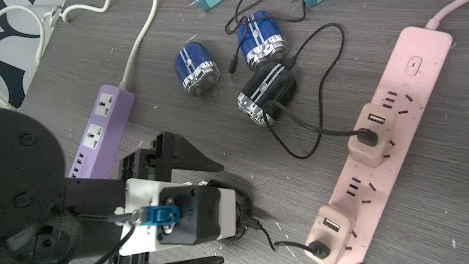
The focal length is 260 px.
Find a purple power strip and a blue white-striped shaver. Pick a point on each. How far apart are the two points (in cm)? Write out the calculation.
Purple power strip: at (92, 162), depth ≈ 39.1 cm
Blue white-striped shaver: at (196, 68), depth ≈ 35.1 cm
Offset in the image plane ≈ 20.9 cm
Depth offset = 39.1 - 35.1 = 4.0 cm
Straight-line distance = √(offset in the image plane² + depth offset²) = √(20.9² + 4.0²) = 21.3 cm
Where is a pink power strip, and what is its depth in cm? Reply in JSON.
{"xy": [412, 70], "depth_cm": 24.1}
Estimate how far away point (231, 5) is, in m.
0.40
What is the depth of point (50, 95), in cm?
55.1
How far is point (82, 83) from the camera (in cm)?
51.2
